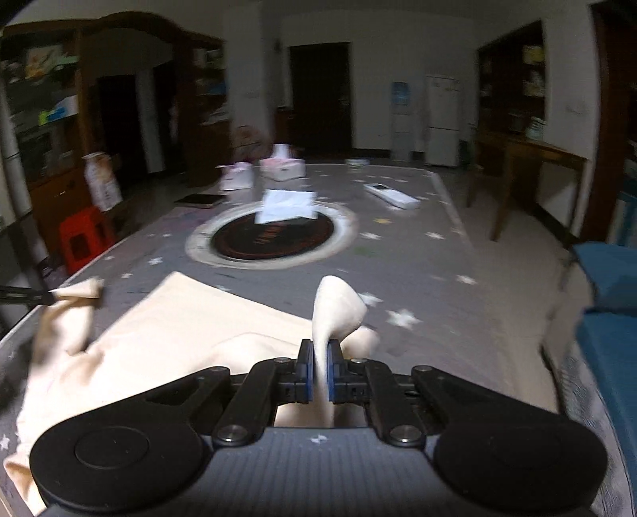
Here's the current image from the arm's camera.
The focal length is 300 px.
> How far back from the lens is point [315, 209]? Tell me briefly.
About 25 inches.
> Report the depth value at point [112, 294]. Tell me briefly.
I'd say 15 inches.
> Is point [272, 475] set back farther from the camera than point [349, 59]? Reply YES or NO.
NO
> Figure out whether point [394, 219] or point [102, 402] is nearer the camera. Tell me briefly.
Looks like point [102, 402].
